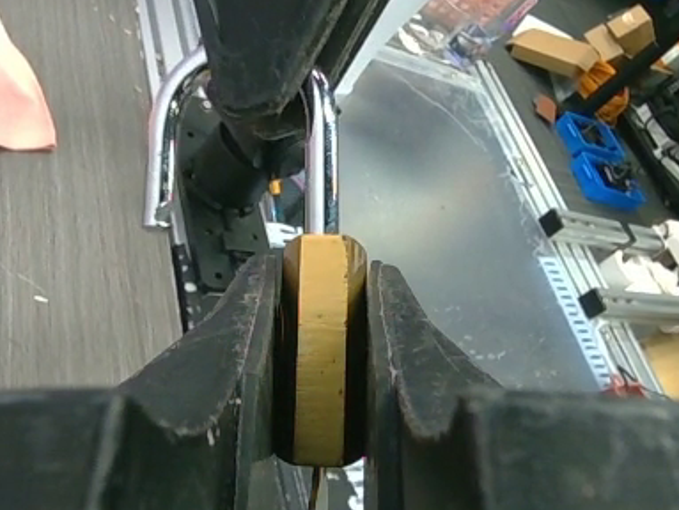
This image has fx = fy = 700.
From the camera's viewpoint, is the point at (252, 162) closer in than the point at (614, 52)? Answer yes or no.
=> yes
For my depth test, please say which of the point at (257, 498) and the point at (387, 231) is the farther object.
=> the point at (387, 231)
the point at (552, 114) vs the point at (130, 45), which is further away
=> the point at (552, 114)
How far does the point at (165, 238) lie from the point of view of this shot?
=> 20.9 in
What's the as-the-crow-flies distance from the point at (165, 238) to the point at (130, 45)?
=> 8.4 in
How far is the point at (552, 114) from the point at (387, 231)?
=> 113.7 in
